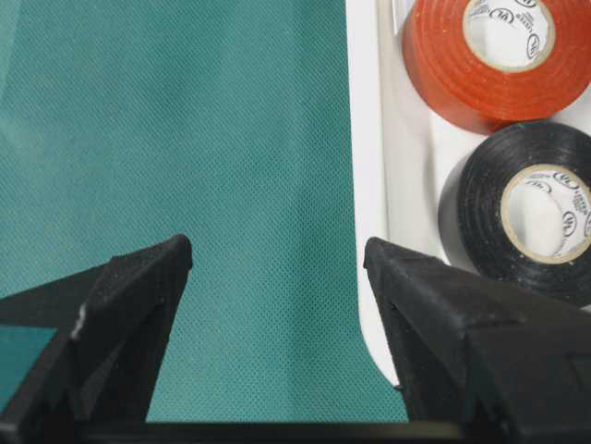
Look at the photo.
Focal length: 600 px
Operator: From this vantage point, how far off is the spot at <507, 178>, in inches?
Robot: 8.8 inches
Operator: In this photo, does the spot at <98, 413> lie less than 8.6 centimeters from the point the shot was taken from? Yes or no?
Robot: no
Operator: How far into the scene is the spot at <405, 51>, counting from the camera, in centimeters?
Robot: 24.5 centimeters
